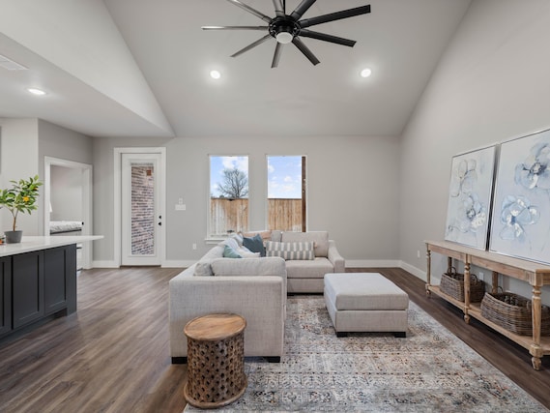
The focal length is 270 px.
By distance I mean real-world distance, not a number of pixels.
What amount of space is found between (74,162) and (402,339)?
594cm

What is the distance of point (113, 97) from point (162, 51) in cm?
102

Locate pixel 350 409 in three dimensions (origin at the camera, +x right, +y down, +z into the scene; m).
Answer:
(0.47, 1.26, 1.67)

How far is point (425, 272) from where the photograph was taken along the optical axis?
4.41m

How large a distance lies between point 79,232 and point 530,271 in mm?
6949

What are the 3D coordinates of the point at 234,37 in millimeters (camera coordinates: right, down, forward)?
(-558, -2362, 3821)

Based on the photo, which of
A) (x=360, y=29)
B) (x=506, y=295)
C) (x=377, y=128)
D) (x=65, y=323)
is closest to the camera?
(x=506, y=295)

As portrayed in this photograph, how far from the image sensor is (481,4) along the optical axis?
3146 millimetres

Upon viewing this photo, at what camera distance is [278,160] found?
18.6ft

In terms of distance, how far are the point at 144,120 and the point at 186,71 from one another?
1.06 meters

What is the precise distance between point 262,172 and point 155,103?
226 cm

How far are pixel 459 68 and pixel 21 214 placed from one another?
22.2ft

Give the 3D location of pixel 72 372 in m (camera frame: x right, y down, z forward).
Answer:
(-1.57, 1.30, 2.19)

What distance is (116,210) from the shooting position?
5.63 meters

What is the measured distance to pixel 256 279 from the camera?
7.26 feet

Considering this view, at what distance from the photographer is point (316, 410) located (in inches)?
65.6

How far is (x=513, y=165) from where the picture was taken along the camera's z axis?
2558 millimetres

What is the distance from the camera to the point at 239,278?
2227 millimetres

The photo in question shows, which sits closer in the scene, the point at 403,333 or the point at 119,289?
the point at 403,333

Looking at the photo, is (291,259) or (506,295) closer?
(506,295)

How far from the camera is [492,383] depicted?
6.16 feet

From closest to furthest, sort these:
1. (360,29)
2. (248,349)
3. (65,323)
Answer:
(248,349) → (65,323) → (360,29)

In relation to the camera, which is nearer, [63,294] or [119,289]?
[63,294]
